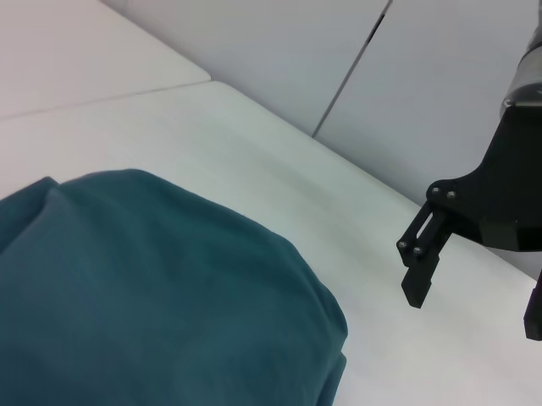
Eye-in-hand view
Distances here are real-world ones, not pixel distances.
Question: how far the spot at [218, 27] from the spot at [253, 80]
Answer: 9.8 centimetres

Question: Checking: how far is the spot at [206, 59] from my camera right now?
Answer: 83.5 centimetres

Question: closest to cam between the spot at [114, 260] and the spot at [253, 80]?
Answer: the spot at [114, 260]

Question: I want to know how far the spot at [217, 242] is from the spot at [114, 260].
Answer: 7.2 centimetres

Question: Of the two, the spot at [177, 19] and the spot at [149, 243], which is closest to the camera?
Answer: the spot at [149, 243]

Question: How far off is the spot at [217, 242] from whoever took this picture?
Answer: 34.5 centimetres

Question: Can you tell how far the spot at [218, 27] is from the camera?
Answer: 81.1 centimetres

